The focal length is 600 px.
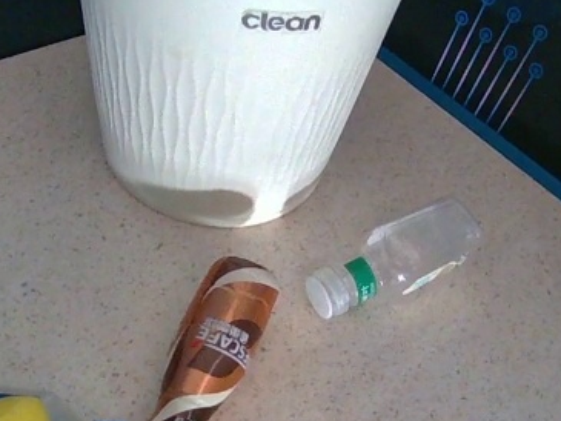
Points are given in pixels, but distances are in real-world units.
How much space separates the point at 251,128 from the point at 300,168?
0.083 metres

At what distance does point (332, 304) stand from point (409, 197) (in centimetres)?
19.3

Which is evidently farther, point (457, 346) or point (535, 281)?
point (535, 281)

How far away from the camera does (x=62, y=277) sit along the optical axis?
49.0cm

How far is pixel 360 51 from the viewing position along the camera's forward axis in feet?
1.386

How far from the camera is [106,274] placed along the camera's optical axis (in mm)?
499

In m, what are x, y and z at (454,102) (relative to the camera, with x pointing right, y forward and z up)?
(0.223, 0.753, 0.139)

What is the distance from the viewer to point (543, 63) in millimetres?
646

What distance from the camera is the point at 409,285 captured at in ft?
1.651

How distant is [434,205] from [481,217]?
12.2cm

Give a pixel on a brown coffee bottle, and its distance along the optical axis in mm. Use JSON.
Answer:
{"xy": [211, 344], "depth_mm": 413}

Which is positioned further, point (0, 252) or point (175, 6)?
point (0, 252)

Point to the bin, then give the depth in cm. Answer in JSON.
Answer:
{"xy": [243, 48], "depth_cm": 37.9}

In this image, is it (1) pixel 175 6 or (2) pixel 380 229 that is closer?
(1) pixel 175 6

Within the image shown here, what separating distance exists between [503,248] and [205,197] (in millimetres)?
305

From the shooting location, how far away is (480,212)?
2.035 feet

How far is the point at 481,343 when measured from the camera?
51.6cm

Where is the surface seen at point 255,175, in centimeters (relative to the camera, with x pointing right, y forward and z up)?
(-1.9, 49.1, 2.8)

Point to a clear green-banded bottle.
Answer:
(408, 249)

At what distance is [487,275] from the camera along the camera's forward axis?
0.567 m
